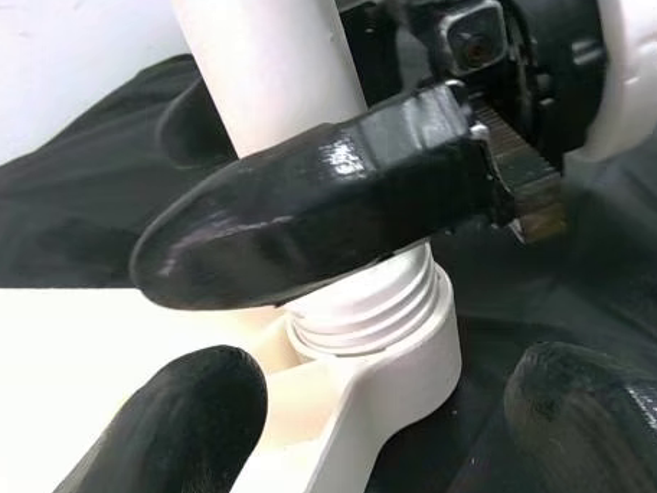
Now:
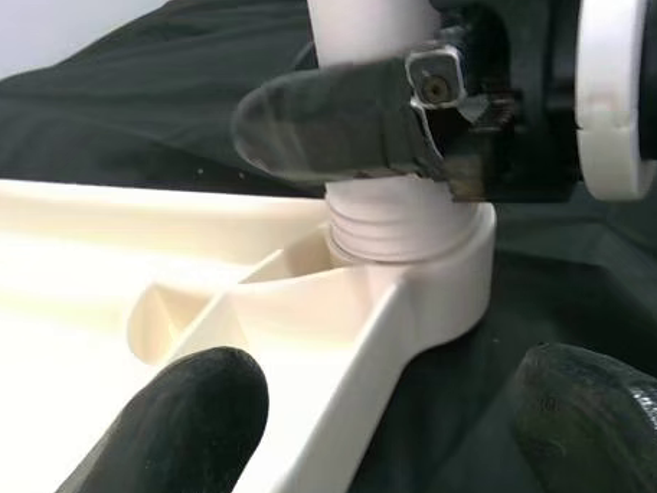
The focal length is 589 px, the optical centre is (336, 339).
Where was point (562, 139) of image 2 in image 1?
moved
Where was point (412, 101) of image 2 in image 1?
moved
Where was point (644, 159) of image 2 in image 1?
moved
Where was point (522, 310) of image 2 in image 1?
[479, 378]
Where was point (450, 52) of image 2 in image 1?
moved
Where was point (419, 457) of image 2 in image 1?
out of view
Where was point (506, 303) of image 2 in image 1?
[464, 372]
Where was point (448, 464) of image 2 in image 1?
out of view
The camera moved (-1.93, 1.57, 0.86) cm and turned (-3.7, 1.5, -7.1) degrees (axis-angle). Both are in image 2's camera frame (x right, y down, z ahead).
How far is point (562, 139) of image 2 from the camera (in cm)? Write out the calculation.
Same point in image 1: it moved, so can't triangulate
Depth ≈ 13.4 cm
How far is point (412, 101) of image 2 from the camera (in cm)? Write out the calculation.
Same point in image 1: it moved, so can't triangulate
Depth ≈ 13.4 cm
